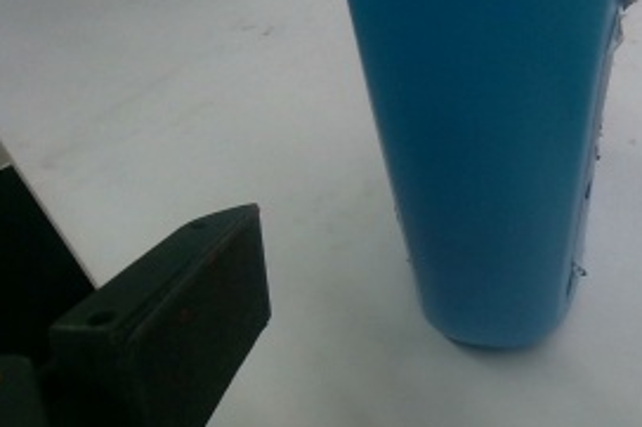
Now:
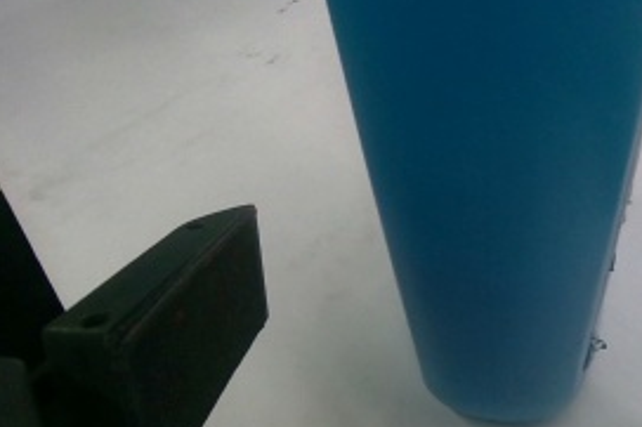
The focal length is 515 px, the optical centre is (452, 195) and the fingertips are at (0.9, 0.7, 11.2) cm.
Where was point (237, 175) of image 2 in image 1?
[239, 142]
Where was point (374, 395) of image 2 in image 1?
[376, 331]
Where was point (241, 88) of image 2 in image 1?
[239, 59]
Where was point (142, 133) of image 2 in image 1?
[146, 104]
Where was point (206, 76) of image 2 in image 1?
[204, 49]
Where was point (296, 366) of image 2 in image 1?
[305, 309]
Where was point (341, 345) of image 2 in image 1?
[345, 289]
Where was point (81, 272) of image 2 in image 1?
[96, 235]
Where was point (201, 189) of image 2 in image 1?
[206, 156]
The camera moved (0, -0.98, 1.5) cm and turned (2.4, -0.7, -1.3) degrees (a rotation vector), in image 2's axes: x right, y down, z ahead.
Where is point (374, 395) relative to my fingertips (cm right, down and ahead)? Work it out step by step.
In image 1: (376, 331)
Lens distortion: small
Corrected for the turn = (376, 331) rotated by (-2.4, 0.7, 1.3) degrees = (378, 352)
Parallax in y = 352 - 395 = -43 px
Pixels from centre = 352 - 195 = 157 px
Depth = (focal length × move down - pixels from centre × move ahead) / parallax = (515 × (-0.98) - 157 × 1.5) / (-43) = (-504.7 - 235.5) / (-43) = -740.2 / (-43) = 17.2 cm
Right of the camera = (x - centre x) × depth / focal length = (374 - 452) × 17.2 / 515 = -2.6 cm
Down from the camera = (y - centre y) × depth / focal length = (395 - 195) × 17.2 / 515 = 6.7 cm
From the fingertips = (right, down, depth) - fingertips = (-2.6, 6.7, 17.2) - (0.9, 0.7, 11.2) = (-3.5, 6.0, 6.0) cm
Would the fingertips close on that exact spot? no
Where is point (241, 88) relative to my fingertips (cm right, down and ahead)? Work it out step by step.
In image 1: (239, 59)
Lens distortion: small
Corrected for the turn = (239, 59) rotated by (-2.4, 0.7, 1.3) degrees = (251, 78)
Parallax in x = 251 - 241 = 10 px
Pixels from centre = 251 - 452 = -201 px
Depth = (focal length × move right - pixels from centre × move ahead) / parallax = (515 × 0 - (-201) × 1.5) / 10 = (0 - (-301.5)) / 10 = 301.5 / 10 = 30.1 cm
Right of the camera = (x - centre x) × depth / focal length = (241 - 452) × 30.1 / 515 = -12.3 cm
Down from the camera = (y - centre y) × depth / focal length = (88 - 195) × 30.1 / 515 = -6.3 cm
From the fingertips = (right, down, depth) - fingertips = (-12.3, -6.3, 30.1) - (0.9, 0.7, 11.2) = (-13.2, -7.0, 18.9) cm
Would the fingertips close on that exact spot? no
